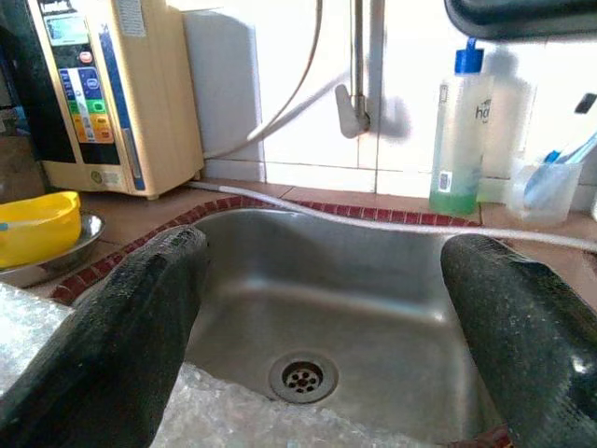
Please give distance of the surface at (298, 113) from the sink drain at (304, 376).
387 mm
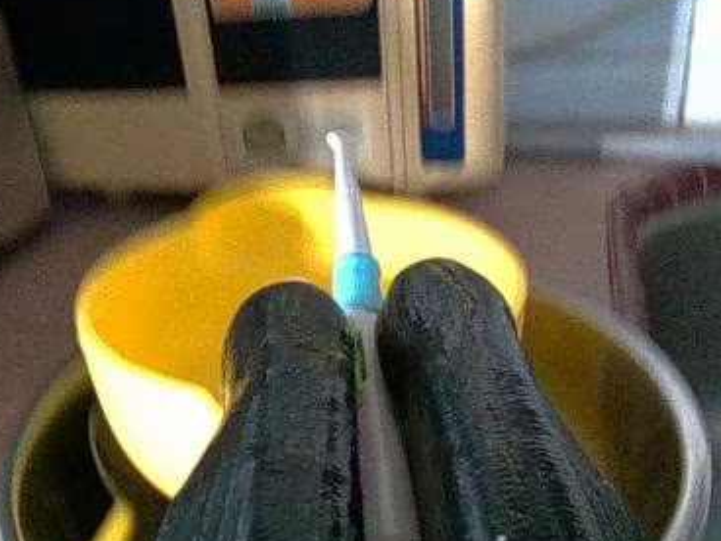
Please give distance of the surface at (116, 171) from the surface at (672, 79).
316 mm
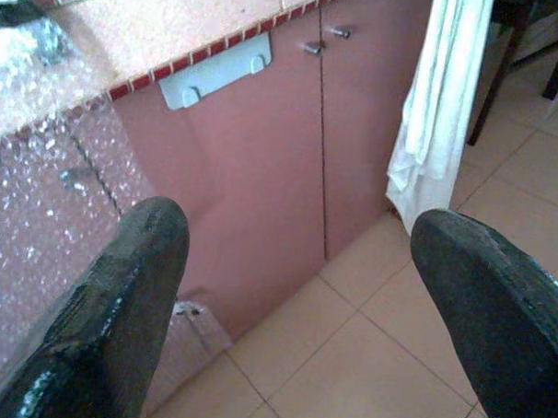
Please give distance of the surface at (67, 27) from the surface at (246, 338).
758 mm
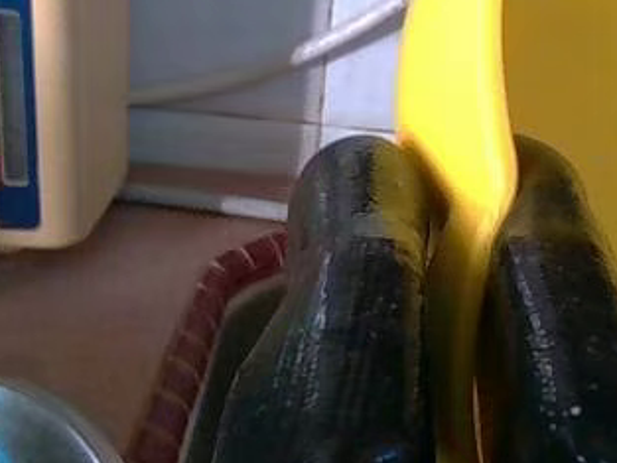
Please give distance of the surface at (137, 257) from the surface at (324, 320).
331 mm
